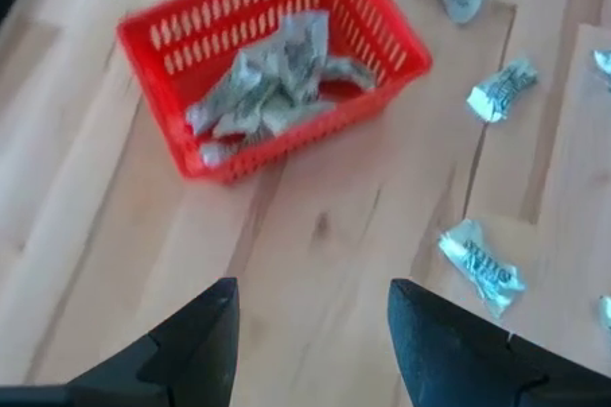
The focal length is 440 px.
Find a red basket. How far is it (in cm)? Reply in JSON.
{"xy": [183, 37], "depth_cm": 28.0}
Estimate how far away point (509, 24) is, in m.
0.306
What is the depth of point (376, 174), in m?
0.284
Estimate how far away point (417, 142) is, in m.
0.288
